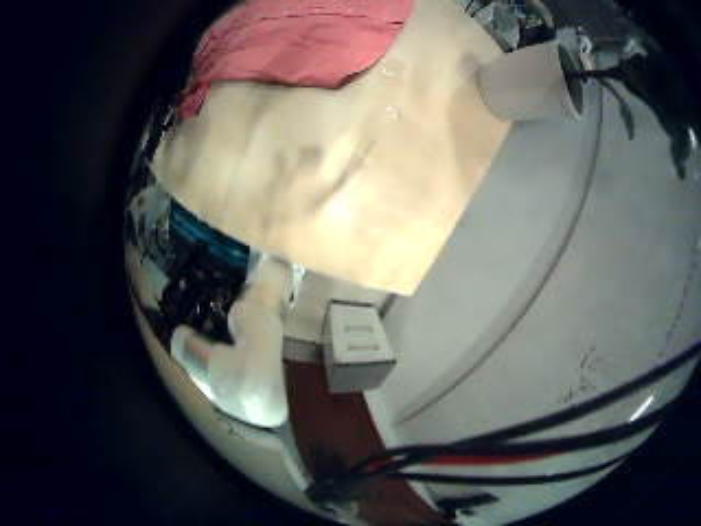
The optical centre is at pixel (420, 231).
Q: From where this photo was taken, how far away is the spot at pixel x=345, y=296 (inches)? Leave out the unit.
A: 45.8
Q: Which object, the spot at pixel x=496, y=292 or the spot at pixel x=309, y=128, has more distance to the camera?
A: spot at pixel x=496, y=292
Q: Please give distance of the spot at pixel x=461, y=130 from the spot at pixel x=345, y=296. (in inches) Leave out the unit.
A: 51.4
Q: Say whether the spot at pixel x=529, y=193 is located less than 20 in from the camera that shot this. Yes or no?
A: No.
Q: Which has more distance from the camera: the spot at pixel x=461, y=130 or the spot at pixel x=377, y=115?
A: spot at pixel x=461, y=130
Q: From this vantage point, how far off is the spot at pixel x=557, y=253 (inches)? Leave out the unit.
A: 21.6
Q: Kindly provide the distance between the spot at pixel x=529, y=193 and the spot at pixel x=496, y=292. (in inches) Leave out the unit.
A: 20.4
